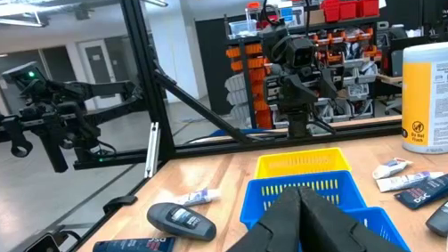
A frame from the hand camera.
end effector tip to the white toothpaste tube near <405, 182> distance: 41.8 centimetres
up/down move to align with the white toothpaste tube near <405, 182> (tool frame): 15.9 centimetres down
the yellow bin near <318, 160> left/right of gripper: Right
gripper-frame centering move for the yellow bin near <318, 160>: 8.3 centimetres right, 15.5 centimetres down
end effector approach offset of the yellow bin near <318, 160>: 40.2 centimetres
